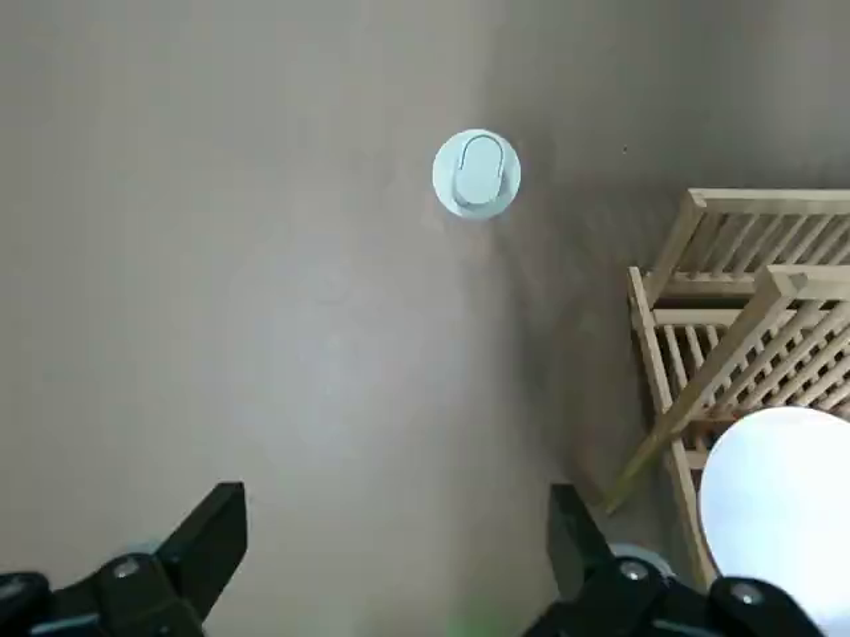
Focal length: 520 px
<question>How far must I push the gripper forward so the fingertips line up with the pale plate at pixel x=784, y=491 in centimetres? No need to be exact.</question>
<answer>About 27 cm along the axis.</answer>
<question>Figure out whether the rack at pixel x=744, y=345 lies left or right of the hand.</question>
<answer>Hmm, right.</answer>
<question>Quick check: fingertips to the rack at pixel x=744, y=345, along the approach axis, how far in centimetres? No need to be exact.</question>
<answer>Something like 20 cm.</answer>
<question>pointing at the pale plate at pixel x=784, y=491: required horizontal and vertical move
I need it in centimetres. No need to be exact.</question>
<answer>You'd go 31 cm to the right and 12 cm down.</answer>
